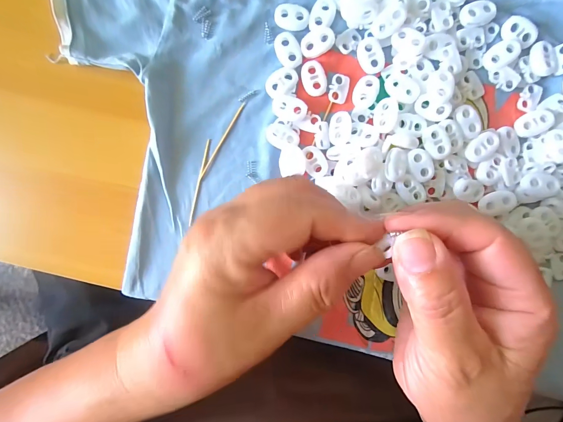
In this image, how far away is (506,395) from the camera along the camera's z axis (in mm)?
126

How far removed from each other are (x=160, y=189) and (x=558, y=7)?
285 mm

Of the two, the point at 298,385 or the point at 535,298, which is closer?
the point at 535,298

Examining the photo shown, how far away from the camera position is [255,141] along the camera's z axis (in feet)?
0.706

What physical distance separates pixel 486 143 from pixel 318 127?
0.108 m

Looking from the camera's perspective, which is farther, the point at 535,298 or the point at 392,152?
the point at 392,152

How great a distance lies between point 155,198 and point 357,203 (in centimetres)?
13.5

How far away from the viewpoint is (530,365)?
0.410ft

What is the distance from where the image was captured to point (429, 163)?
0.201 metres

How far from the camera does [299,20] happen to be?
20.5 centimetres

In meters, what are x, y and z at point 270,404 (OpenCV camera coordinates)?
(-0.007, 0.125, 0.204)

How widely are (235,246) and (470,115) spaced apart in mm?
180

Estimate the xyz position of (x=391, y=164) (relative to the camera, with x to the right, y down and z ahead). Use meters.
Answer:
(0.068, -0.029, 0.197)

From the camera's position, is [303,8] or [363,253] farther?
[303,8]

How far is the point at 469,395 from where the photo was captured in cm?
12.4

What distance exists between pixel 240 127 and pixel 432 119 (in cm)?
12.6

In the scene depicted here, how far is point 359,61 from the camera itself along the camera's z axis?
208 millimetres

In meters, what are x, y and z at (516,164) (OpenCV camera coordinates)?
(0.152, -0.030, 0.204)

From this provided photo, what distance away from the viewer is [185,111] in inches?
8.32

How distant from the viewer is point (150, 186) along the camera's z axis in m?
0.213

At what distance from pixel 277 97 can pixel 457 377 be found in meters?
0.177
